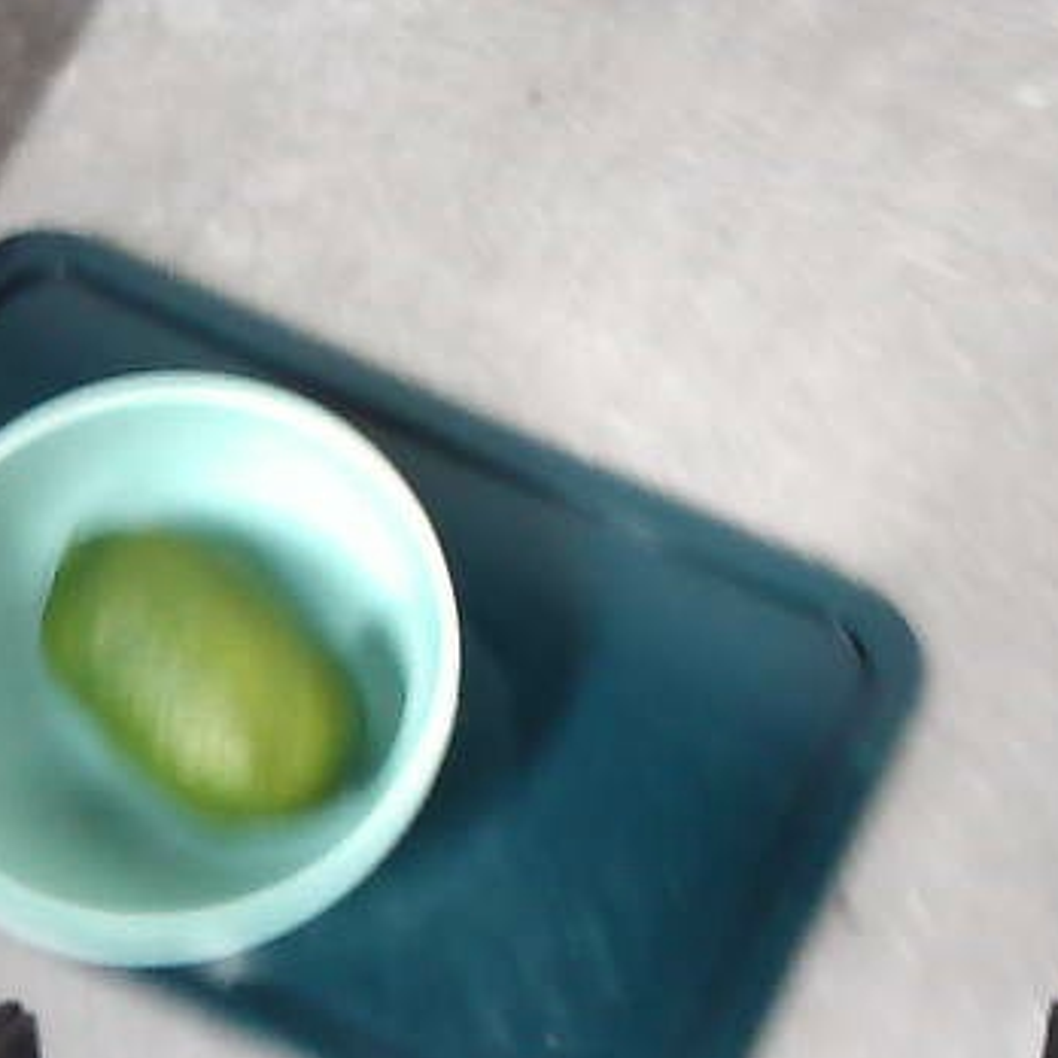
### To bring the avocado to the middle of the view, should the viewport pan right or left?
left

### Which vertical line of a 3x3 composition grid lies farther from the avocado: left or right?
right

